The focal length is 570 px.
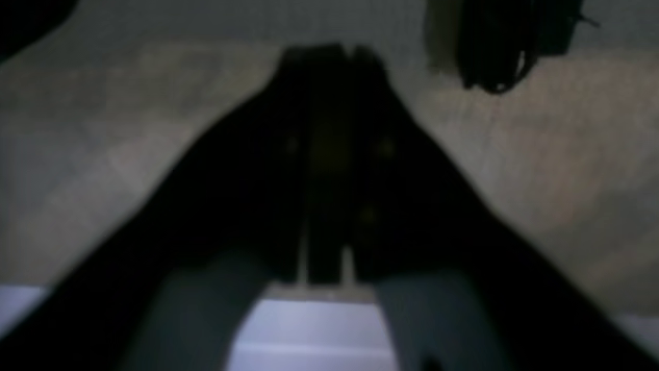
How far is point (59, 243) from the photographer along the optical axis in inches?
46.18

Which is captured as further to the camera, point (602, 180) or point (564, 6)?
point (602, 180)

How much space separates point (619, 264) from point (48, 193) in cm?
111.6

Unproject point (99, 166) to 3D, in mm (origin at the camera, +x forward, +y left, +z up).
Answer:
(1008, 413, 36)

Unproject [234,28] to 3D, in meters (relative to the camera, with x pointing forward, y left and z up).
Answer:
(0.797, 0.138, 0.228)

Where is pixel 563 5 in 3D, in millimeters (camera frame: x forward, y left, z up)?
(663, -280, 216)

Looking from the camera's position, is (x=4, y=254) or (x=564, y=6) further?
(x=4, y=254)

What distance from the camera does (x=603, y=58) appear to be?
2.691 feet

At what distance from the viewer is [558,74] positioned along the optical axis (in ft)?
2.76

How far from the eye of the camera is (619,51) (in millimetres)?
811

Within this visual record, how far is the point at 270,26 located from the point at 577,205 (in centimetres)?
64.0

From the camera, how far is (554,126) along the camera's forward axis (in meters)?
0.91

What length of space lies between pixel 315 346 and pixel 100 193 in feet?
1.84

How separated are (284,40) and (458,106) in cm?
29.2

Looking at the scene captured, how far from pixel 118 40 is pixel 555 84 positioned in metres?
0.66

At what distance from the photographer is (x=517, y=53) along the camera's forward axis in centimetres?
71.9

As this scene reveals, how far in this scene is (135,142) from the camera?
0.96 metres

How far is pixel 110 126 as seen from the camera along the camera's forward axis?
938 millimetres

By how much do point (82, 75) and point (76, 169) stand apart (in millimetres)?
218

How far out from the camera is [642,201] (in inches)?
40.59
